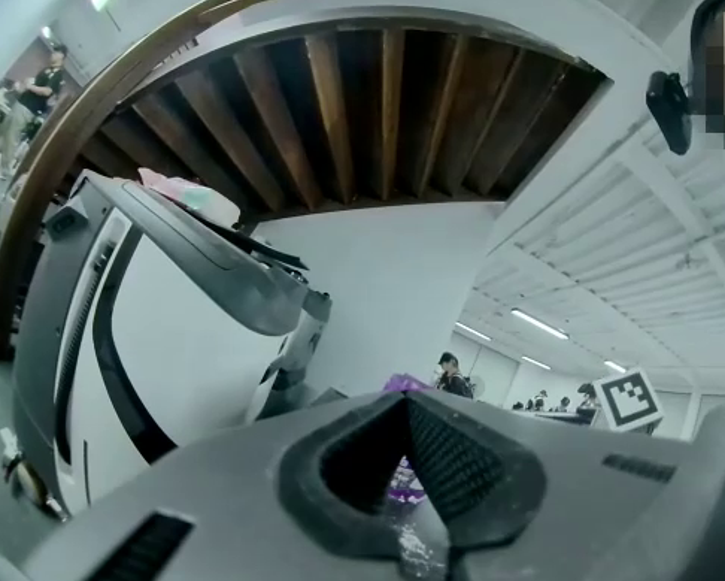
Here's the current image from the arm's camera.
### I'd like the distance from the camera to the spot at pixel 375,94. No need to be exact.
81 cm, roughly.

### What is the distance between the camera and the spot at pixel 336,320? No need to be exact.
About 158 cm.

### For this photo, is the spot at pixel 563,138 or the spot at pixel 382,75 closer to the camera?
The spot at pixel 382,75, by the look of it.

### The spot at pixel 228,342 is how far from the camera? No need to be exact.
It's roughly 37 cm from the lens.

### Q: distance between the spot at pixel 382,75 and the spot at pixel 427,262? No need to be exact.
121 cm

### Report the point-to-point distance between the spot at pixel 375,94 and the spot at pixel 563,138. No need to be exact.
It comes to 109 cm.

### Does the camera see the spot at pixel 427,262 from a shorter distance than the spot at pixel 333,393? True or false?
False.

